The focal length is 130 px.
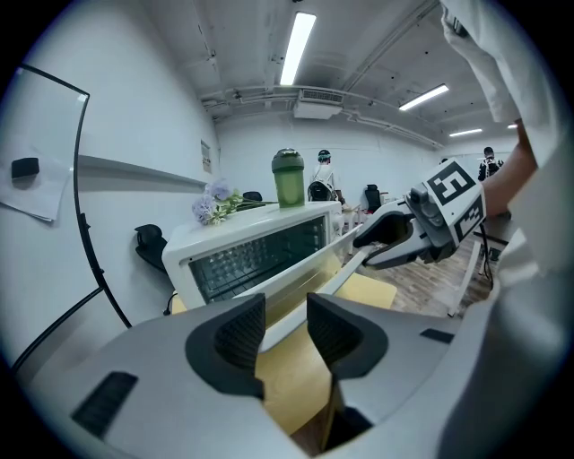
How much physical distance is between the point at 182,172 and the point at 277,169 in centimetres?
163.1

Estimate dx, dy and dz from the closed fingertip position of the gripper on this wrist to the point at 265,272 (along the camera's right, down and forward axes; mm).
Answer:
(-79, 111, 372)

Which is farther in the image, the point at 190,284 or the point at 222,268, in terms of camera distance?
the point at 222,268

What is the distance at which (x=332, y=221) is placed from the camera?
0.358 m

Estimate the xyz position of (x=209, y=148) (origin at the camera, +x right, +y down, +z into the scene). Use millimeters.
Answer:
(-1436, -1525, 2152)

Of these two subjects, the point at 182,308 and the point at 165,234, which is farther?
the point at 165,234

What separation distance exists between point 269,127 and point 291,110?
0.683 metres

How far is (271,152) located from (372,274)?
2.982 metres

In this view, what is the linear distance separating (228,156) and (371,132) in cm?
382.3

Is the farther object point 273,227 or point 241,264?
point 241,264

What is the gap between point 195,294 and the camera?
0.162m

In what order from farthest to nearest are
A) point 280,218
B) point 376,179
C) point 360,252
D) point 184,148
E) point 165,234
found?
point 376,179
point 184,148
point 165,234
point 280,218
point 360,252

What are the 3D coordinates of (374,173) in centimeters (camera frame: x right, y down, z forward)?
(244.7, -151.3, 317.0)

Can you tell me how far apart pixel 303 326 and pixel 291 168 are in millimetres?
396

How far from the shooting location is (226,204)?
0.284m

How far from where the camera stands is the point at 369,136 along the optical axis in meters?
2.921

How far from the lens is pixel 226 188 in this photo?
291 mm

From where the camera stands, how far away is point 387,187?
330.5 centimetres

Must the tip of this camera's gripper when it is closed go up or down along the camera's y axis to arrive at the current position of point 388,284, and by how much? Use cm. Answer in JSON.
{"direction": "down", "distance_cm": 13.3}

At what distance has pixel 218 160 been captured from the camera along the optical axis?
8.633 ft

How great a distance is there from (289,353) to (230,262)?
1.084ft

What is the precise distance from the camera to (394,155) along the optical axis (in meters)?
3.103

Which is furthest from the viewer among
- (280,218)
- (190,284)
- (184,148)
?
(184,148)

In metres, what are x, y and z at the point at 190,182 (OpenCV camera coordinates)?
(-1.359, -0.664, 1.661)

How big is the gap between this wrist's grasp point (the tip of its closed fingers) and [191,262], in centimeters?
14.9

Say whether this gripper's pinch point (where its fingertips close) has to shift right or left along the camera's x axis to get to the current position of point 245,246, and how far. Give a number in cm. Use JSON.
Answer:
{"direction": "left", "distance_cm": 15.1}

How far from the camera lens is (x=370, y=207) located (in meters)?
3.240
